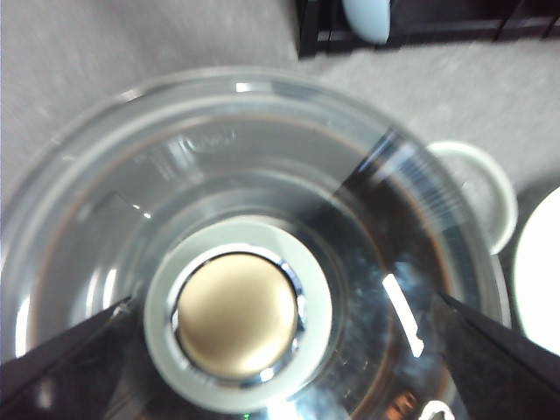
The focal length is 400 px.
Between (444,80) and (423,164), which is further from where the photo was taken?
(444,80)

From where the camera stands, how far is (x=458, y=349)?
3.69 inches

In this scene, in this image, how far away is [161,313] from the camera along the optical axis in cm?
11.4

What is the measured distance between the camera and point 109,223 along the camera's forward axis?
0.734 ft

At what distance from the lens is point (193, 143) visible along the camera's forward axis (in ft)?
0.726

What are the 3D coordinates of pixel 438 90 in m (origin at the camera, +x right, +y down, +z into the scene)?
(0.138, -0.111, 0.374)

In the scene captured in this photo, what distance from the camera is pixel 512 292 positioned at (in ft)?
1.083

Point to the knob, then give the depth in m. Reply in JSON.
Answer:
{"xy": [237, 312], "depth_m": 0.129}

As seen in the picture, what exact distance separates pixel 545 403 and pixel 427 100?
1.118 feet

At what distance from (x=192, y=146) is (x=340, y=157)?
86mm

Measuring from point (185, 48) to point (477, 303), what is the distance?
316 millimetres

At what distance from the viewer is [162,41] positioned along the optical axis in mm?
364

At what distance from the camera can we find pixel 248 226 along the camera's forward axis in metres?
0.154

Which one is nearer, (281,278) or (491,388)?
(491,388)

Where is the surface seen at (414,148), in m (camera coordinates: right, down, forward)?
(0.065, -0.032, 0.209)

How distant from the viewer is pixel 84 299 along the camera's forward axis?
22.5cm

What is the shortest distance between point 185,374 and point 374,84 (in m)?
0.310

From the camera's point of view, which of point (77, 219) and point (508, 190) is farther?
point (508, 190)
